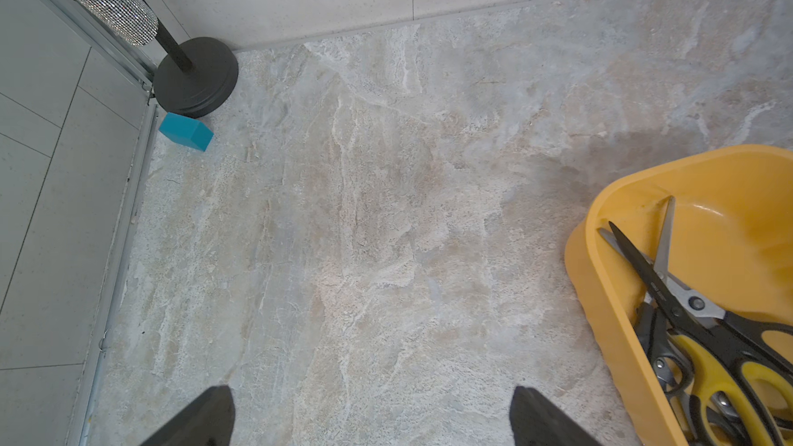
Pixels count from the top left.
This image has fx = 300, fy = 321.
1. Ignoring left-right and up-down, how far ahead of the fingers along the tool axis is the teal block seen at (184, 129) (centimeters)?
29.8
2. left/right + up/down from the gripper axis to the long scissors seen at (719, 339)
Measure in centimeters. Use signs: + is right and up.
[25.3, -8.2]
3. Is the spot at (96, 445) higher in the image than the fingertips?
no
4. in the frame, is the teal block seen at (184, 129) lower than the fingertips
no
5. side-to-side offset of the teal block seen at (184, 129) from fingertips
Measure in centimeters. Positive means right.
-22.1
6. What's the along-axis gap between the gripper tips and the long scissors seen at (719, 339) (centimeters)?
9.9
